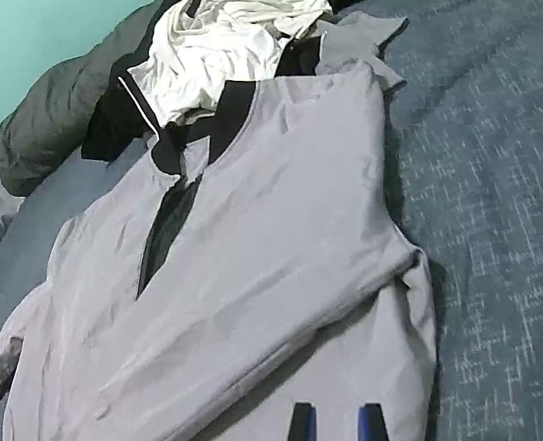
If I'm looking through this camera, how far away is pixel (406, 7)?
51.6 centimetres.

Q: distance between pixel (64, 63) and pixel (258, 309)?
Looks like 129.8 centimetres.

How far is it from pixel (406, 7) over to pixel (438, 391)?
53.3 centimetres or so.

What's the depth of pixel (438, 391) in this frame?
I'd say 18.3 centimetres.

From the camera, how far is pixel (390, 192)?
That's 29.3 centimetres.

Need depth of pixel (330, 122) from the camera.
34.7 centimetres from the camera.

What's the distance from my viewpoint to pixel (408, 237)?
Estimated at 25.9 centimetres.

